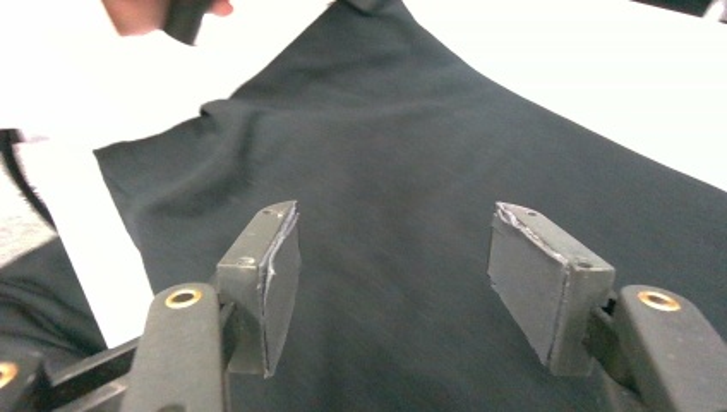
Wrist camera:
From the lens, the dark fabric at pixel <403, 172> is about 9 in away.
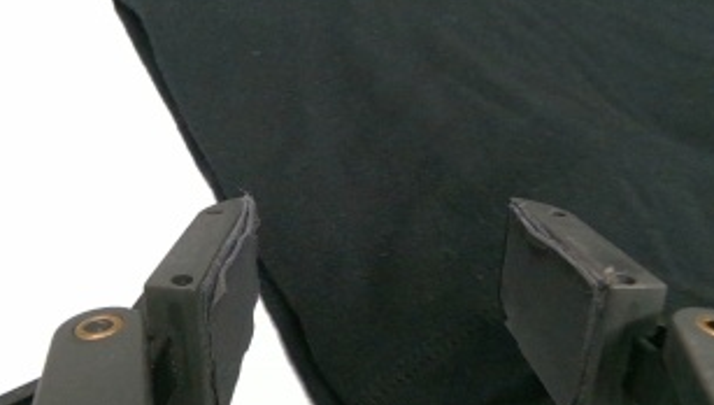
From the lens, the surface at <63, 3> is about 7 in away.
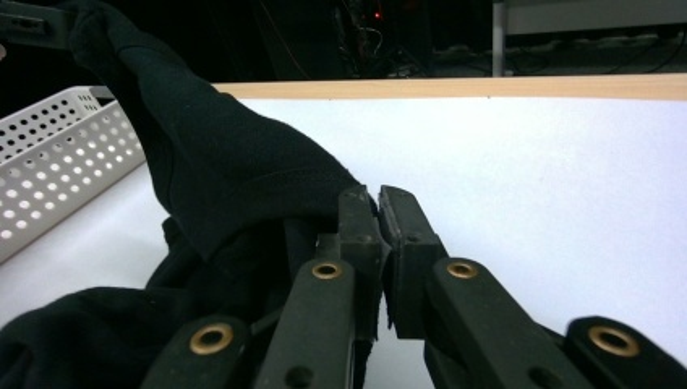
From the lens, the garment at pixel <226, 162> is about 5 in away.
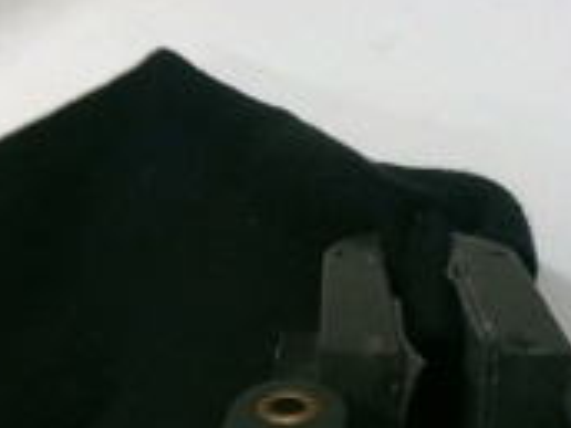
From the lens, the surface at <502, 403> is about 3 in away.
